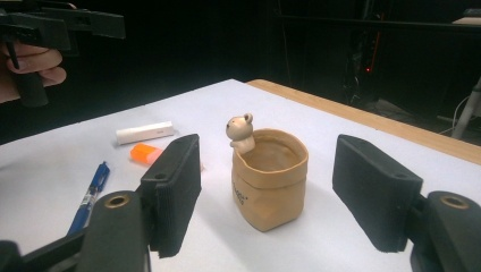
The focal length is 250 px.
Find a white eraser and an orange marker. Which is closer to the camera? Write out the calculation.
White eraser: at (129, 135), depth ≈ 39.8 cm
Orange marker: at (145, 153), depth ≈ 35.3 cm
Depths: 35.3 < 39.8
Closer to the camera: orange marker
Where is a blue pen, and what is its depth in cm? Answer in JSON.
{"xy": [98, 184], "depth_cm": 30.9}
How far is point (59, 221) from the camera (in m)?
0.27
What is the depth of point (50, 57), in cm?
26.9
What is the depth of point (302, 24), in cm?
136.0
